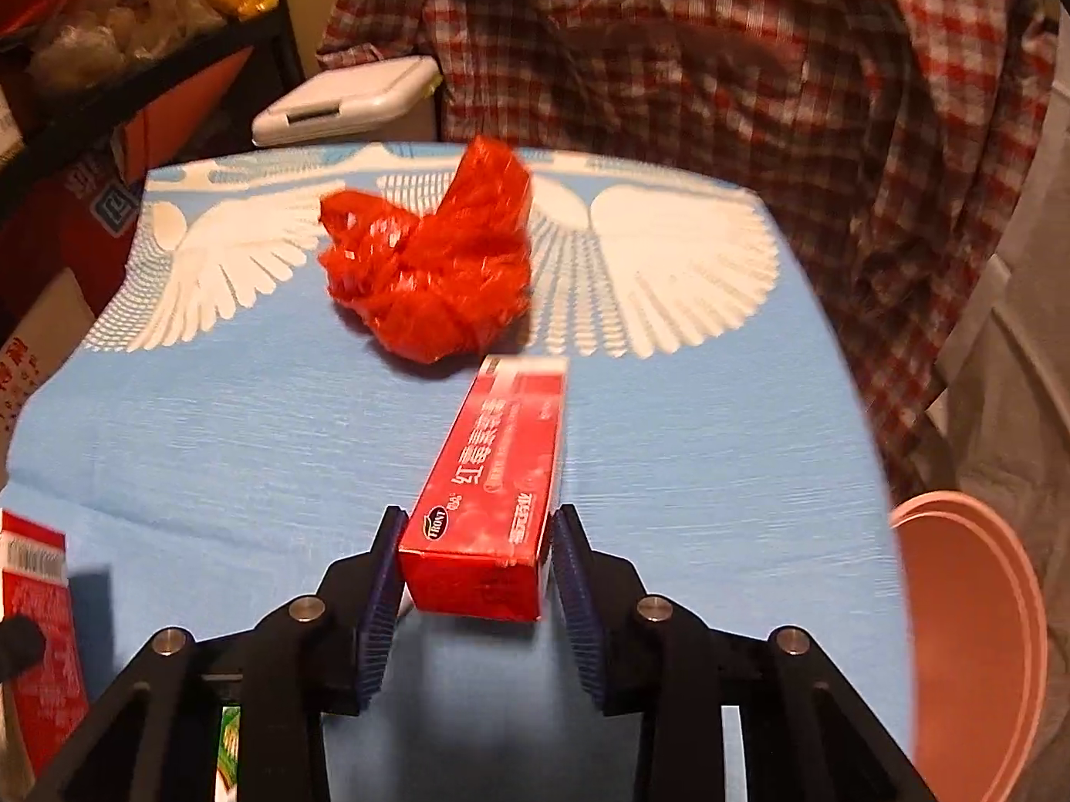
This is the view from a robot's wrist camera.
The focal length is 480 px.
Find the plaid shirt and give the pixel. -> x=749, y=79
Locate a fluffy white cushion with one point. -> Not in frame
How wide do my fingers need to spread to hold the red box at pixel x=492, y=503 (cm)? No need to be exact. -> 3
